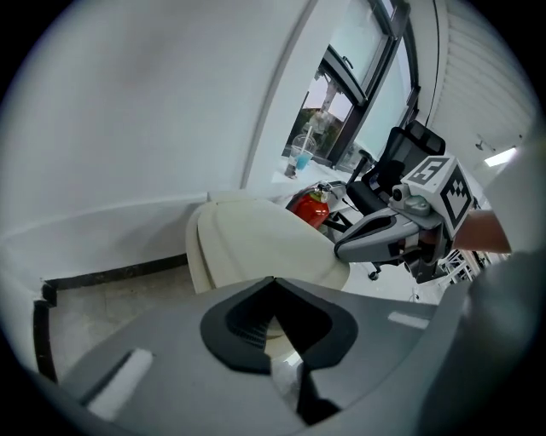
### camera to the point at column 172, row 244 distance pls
About 36.4 cm.

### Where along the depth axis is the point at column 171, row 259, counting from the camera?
39.6 cm or so.

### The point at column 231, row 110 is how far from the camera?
Estimated at 22.6 cm.

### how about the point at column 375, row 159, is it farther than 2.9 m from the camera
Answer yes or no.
no

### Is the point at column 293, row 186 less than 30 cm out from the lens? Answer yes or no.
no

